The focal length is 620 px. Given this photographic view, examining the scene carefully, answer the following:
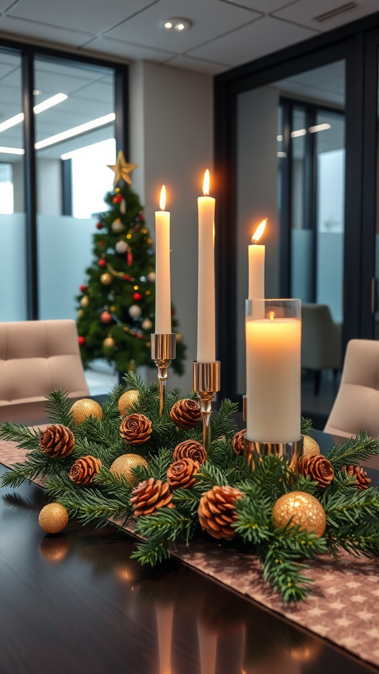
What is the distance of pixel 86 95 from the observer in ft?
13.4

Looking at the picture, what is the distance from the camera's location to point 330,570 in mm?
617

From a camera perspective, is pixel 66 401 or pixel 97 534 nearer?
pixel 97 534

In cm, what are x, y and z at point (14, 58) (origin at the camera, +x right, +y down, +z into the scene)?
(-104, -167, 370)

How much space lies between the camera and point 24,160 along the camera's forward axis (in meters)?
3.76

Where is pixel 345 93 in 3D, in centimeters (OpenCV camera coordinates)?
(89, -138, 352)

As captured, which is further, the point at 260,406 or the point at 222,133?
the point at 222,133

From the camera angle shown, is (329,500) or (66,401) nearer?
(329,500)

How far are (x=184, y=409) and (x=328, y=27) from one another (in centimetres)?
333

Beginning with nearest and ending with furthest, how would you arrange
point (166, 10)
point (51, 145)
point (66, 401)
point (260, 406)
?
point (260, 406), point (66, 401), point (166, 10), point (51, 145)

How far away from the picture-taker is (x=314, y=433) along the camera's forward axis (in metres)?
1.29

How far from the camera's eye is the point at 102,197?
13.2 feet

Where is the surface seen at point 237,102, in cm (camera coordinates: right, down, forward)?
(33, -164, 431)

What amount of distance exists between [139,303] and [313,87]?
1.69 metres

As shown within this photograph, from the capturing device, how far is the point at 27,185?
12.3 feet

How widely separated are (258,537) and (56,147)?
3721 mm

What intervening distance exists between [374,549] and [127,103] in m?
3.97

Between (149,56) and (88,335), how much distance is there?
1.83 meters

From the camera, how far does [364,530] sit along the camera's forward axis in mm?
614

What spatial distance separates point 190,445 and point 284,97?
3669 mm

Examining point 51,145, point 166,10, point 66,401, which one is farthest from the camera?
point 51,145

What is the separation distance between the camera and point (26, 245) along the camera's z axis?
3.79 meters

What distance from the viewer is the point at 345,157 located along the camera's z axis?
3.55 metres
